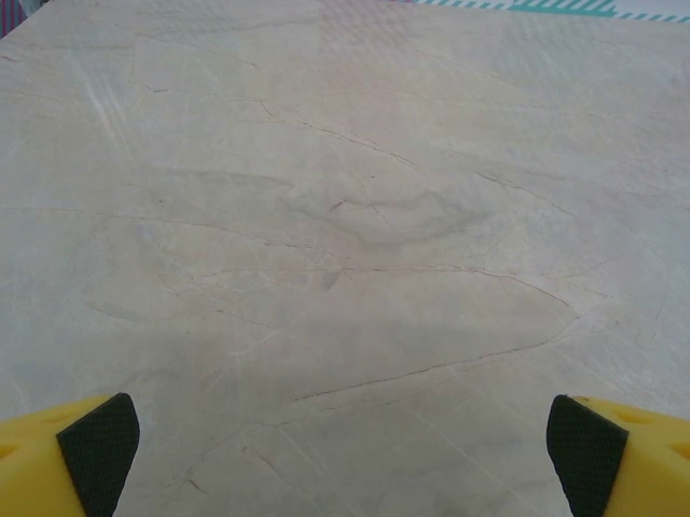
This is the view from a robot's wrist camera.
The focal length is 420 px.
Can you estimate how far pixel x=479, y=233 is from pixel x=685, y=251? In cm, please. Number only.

9.5

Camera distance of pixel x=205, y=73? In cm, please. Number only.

27.6

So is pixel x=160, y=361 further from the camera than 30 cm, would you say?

No

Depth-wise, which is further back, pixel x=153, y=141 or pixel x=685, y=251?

pixel x=153, y=141

